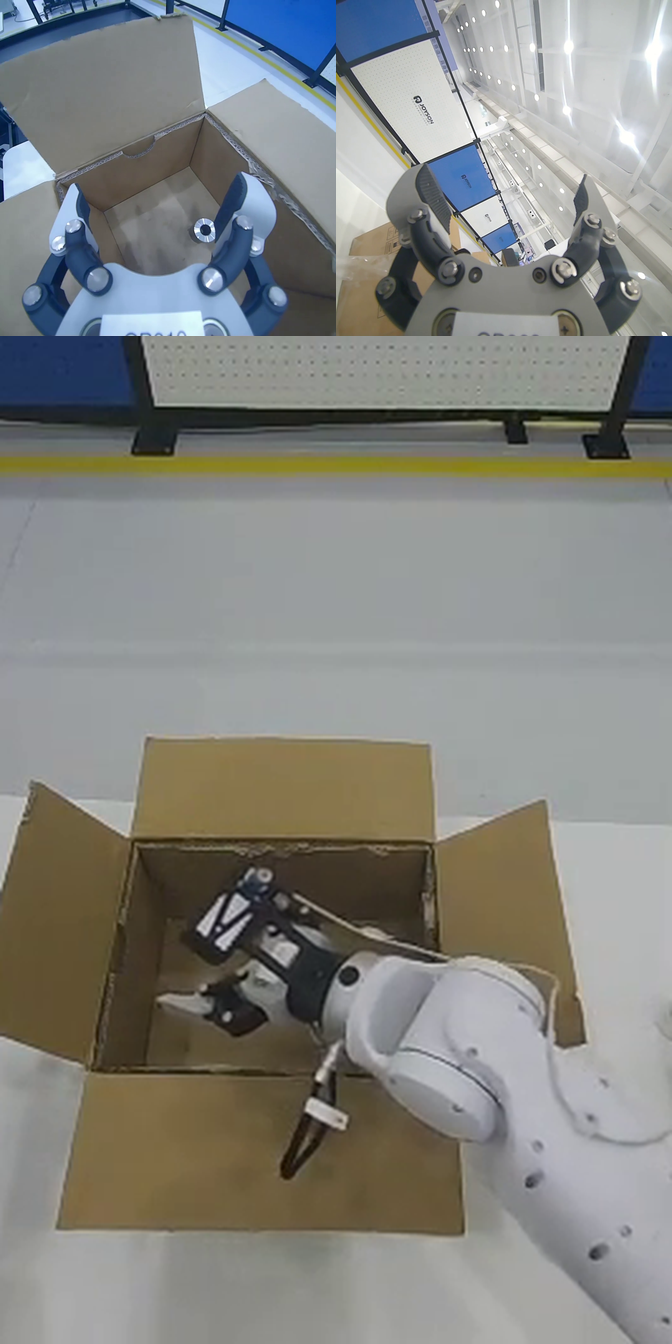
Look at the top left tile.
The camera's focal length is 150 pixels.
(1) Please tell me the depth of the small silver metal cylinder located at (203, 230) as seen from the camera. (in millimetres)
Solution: 269mm
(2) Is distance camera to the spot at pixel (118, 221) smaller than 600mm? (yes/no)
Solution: yes
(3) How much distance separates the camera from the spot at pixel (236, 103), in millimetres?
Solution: 235mm
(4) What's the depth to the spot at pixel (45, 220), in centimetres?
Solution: 15.5cm
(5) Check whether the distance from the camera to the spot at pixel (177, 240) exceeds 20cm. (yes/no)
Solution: yes
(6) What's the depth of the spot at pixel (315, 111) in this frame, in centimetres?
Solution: 140.9cm
